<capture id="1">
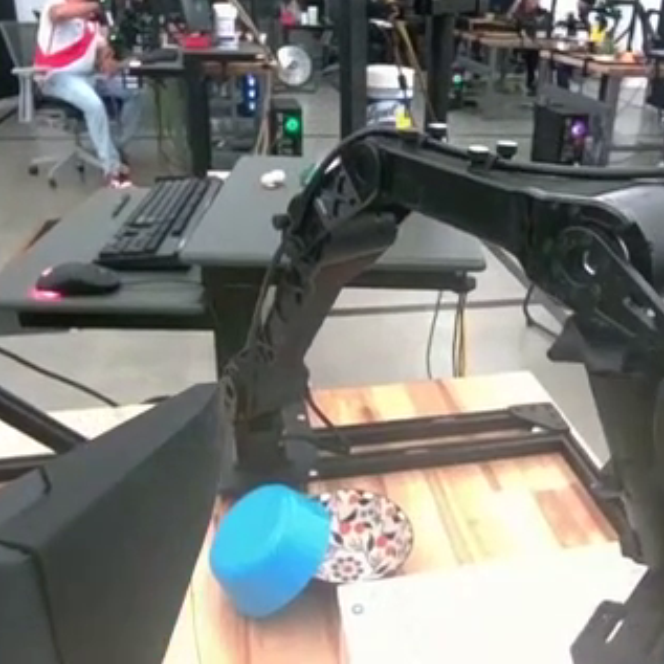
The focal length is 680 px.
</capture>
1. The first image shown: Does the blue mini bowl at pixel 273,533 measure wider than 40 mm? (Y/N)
Y
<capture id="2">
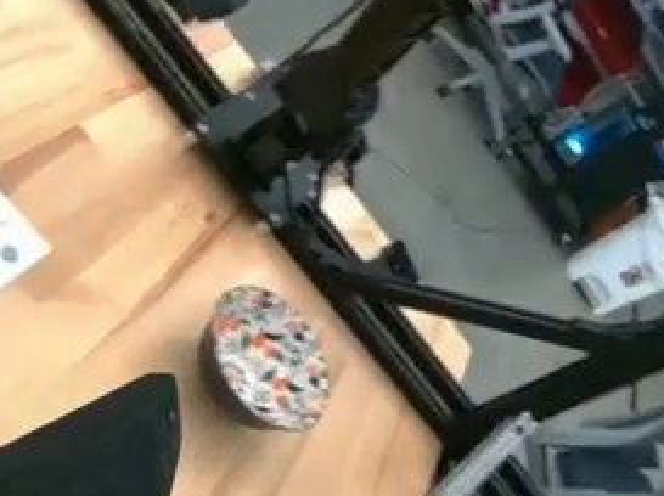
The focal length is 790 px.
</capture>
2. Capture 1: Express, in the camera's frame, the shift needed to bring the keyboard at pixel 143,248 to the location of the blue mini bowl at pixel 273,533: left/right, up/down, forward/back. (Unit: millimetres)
307 right, then 283 down, then 555 back
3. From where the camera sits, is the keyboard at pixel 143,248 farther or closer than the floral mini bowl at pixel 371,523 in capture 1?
farther
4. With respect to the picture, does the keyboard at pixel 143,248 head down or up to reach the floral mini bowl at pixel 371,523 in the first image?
down
